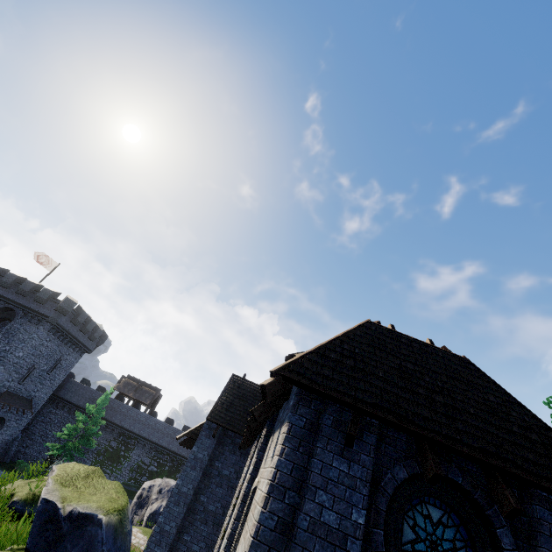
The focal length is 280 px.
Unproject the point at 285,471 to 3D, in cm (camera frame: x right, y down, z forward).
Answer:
(16, 333, 471)

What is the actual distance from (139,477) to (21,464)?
12868 mm

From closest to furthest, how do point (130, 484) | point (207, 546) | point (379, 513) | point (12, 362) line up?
1. point (379, 513)
2. point (207, 546)
3. point (12, 362)
4. point (130, 484)

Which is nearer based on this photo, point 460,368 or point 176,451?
point 460,368

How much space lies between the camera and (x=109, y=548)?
388 centimetres

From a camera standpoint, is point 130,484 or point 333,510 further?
point 130,484

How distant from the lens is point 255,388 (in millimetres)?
18101

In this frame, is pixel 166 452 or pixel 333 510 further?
pixel 166 452

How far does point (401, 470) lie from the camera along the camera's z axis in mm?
4987

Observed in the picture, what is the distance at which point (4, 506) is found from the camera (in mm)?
8368

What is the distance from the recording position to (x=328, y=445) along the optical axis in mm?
4837

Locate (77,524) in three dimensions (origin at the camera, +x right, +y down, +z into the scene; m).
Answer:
(-2.79, 3.51, 3.92)

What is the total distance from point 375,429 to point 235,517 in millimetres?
4305

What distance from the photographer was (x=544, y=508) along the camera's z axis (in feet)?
15.4

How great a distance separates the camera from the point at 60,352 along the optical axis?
116 feet

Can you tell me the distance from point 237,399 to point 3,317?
33405 millimetres

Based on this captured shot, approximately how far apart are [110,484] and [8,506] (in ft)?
23.8

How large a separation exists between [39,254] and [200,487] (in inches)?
1419

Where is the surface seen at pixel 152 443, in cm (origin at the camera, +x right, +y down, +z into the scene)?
(-1678, 2305, 3807)

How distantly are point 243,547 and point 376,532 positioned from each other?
7.16ft

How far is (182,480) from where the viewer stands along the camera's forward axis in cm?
1375

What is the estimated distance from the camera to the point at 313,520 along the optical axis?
424cm

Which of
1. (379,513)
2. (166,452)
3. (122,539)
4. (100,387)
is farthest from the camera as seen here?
(100,387)
